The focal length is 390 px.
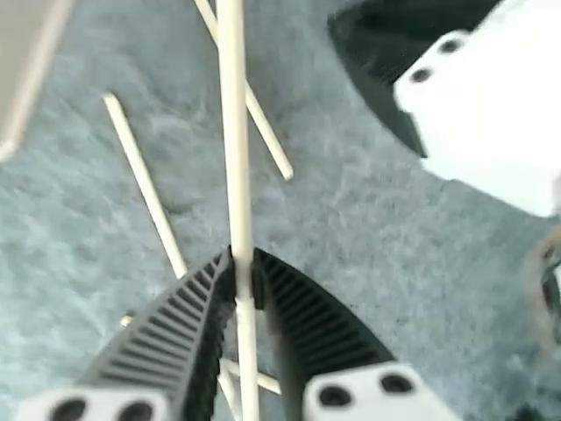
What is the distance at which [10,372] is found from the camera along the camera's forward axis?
0.721ft

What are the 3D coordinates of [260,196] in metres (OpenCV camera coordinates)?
(-0.010, -0.008, 0.203)

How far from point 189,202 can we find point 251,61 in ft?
0.251

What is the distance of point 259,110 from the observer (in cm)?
19.3

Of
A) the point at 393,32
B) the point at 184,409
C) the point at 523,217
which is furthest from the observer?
the point at 523,217

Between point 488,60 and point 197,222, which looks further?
point 197,222

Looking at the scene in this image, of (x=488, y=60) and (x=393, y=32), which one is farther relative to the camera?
(x=393, y=32)

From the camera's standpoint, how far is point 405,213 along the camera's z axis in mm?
198

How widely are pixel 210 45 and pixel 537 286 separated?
19.9 centimetres

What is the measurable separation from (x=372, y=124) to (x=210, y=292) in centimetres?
12.8

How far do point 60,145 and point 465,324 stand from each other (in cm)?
22.6

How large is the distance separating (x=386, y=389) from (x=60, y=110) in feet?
0.655

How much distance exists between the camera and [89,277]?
0.212m

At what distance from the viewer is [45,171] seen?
0.207 meters

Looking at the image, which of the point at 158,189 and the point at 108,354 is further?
the point at 158,189

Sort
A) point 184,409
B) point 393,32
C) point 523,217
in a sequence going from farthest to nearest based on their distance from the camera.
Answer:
point 523,217, point 393,32, point 184,409

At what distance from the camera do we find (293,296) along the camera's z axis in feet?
0.342

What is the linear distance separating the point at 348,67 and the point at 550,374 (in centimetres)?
18.3

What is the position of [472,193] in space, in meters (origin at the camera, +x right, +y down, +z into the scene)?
(0.094, -0.009, 0.194)

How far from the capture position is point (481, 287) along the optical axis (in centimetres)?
19.8

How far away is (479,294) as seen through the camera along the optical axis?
0.198 meters

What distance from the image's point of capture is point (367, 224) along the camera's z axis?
0.201 metres

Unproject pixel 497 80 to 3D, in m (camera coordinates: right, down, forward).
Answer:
(0.048, -0.029, 0.087)
